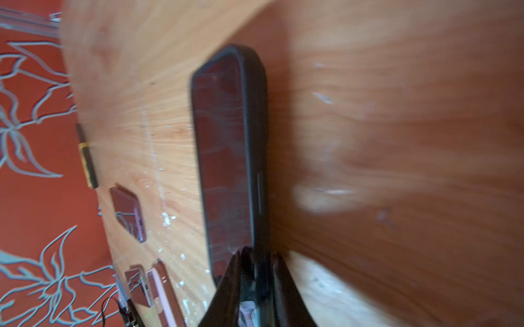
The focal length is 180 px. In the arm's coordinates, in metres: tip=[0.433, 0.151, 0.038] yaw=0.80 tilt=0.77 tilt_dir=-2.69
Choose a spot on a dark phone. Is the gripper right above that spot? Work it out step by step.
Dark phone: pixel (235, 173)
Where the gripper would land: (254, 262)
Offset right in the picture ≈ -0.016 m
Offset up in the picture ≈ 0.041 m
Picture right, in the arm's axes = (cos(yaw), sin(yaw)) = (cos(0.80), sin(0.80)) = (0.697, 0.717)
Picture up, in the arm's axes = (-sin(yaw), cos(yaw)) = (-0.717, 0.697)
Move = offset right × picture right + offset up × picture up = -0.016 × (0.697, 0.717) + 0.041 × (-0.717, 0.697) = (-0.041, 0.017) m
Target = tip + move = (0.433, 0.151) + (-0.041, 0.017) = (0.392, 0.168) m
Length of the move = √((-0.041)² + 0.017²) = 0.044 m
Lined up (within 0.02 m)? 0.044 ≥ 0.02, so no
